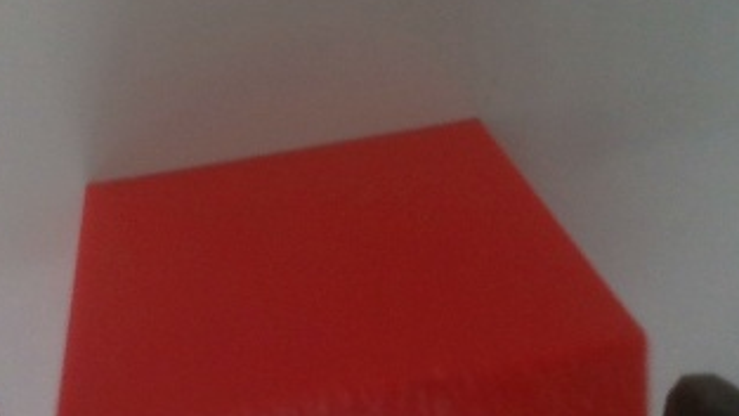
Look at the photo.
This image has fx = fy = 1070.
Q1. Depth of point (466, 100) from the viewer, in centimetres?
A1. approx. 13.7 centimetres

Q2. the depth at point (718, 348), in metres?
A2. approx. 0.158 metres

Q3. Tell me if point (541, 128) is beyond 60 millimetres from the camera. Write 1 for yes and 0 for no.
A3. 1

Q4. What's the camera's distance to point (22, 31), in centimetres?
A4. approx. 12.6 centimetres

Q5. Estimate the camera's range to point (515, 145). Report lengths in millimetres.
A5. approx. 142 millimetres

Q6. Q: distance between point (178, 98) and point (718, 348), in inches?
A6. approx. 3.4 inches

